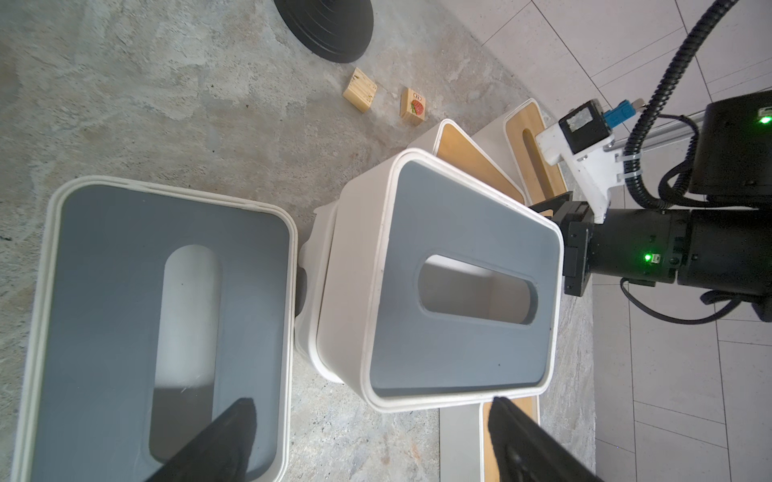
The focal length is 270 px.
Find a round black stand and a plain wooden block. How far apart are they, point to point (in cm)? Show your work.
Round black stand: at (331, 25), depth ≈ 27.5 cm
Plain wooden block: at (360, 91), depth ≈ 28.9 cm
Gap across the image ≈ 6.2 cm
Depth gap = 28.9 - 27.5 = 1.4 cm
Distance = sqrt(gap across the image^2 + depth gap^2) = sqrt(6.2^2 + 1.4^2) = 6.4 cm
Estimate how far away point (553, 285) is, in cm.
20.9
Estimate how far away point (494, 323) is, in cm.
17.1
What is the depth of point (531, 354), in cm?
19.2
